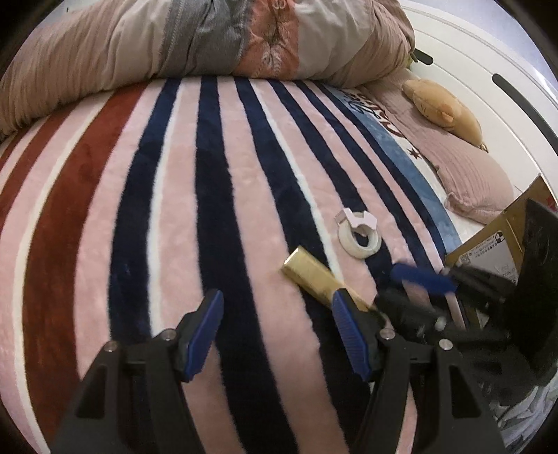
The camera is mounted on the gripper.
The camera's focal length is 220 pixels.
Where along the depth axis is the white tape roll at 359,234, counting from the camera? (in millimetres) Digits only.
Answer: 191
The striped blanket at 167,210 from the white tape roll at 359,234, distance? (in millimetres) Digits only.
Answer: 170
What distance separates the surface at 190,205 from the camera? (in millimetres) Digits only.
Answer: 162
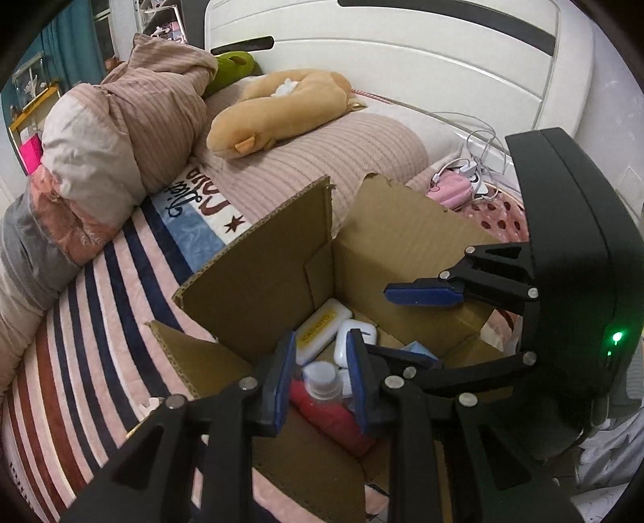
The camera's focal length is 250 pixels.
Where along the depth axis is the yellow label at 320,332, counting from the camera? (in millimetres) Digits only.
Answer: 259
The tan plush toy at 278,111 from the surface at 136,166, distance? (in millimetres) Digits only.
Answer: 302
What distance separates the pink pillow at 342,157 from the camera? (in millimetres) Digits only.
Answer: 322
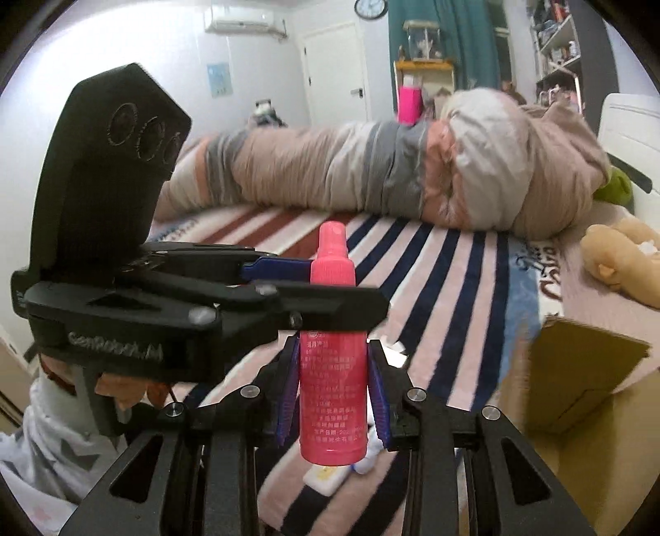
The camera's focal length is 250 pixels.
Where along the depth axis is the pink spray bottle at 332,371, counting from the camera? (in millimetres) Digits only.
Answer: 100
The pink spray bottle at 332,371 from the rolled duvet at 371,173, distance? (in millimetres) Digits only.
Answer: 560
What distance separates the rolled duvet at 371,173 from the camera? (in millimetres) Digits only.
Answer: 565
